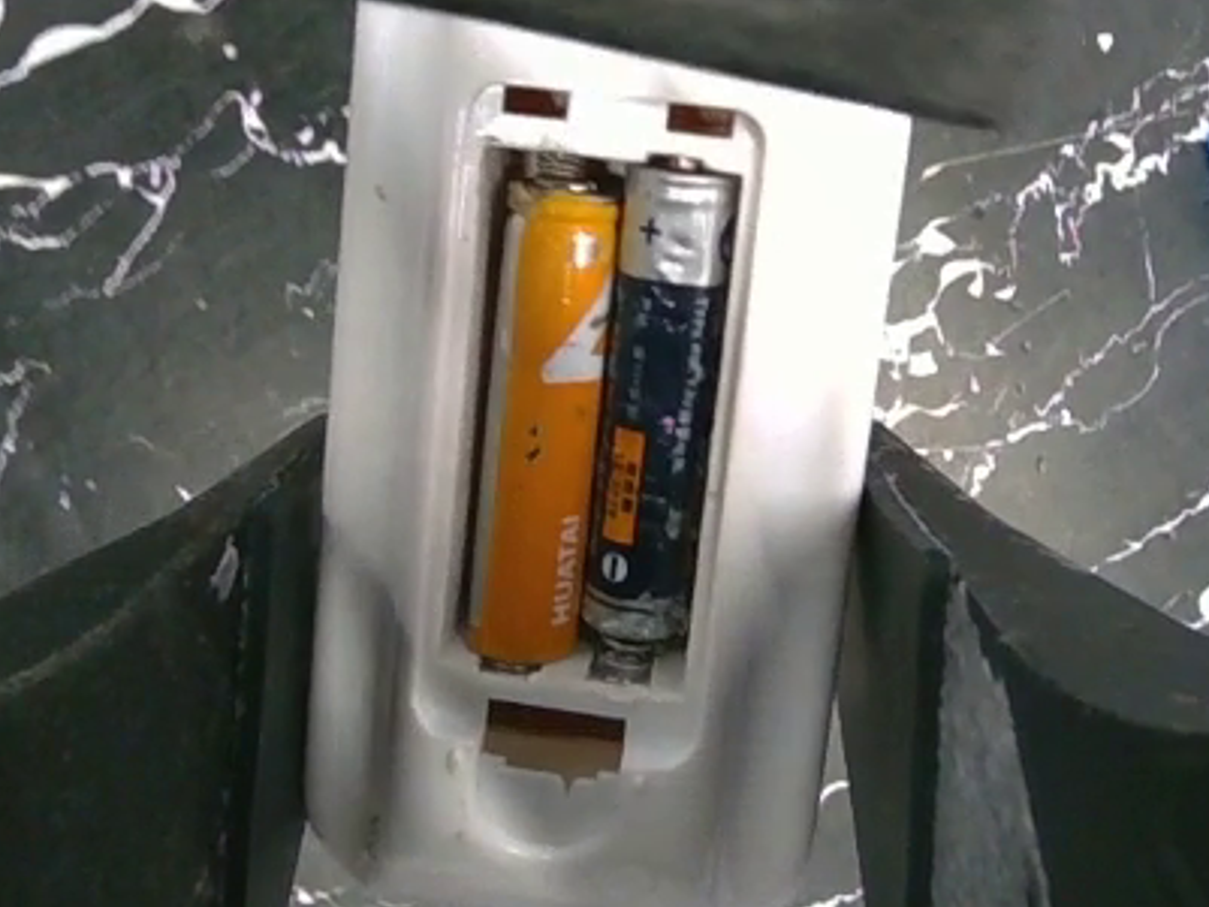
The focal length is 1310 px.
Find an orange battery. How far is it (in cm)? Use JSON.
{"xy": [559, 245], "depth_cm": 11.2}
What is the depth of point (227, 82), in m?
0.361
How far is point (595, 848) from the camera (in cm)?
12.1
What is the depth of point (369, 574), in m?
0.117
